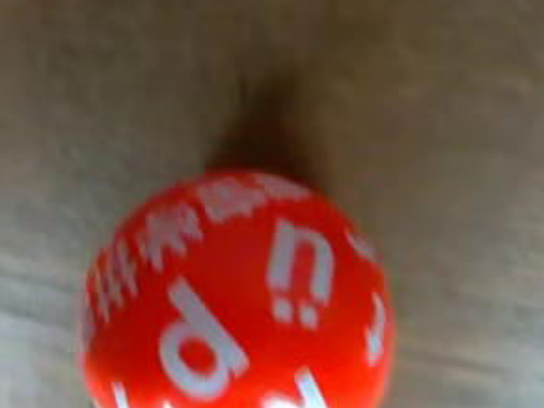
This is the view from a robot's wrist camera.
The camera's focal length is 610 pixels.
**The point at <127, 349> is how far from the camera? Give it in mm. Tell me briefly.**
In camera coordinates, the point at <127, 349> has a depth of 102 mm.

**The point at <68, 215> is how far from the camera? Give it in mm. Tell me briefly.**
In camera coordinates, the point at <68, 215> has a depth of 165 mm.

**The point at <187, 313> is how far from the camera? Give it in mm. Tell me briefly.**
In camera coordinates, the point at <187, 313> has a depth of 99 mm.

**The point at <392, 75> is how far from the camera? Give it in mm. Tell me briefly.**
In camera coordinates, the point at <392, 75> has a depth of 143 mm.

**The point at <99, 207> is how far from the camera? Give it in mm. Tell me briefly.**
In camera coordinates, the point at <99, 207> has a depth of 163 mm.

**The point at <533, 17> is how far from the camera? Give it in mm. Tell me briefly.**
In camera coordinates, the point at <533, 17> has a depth of 136 mm.

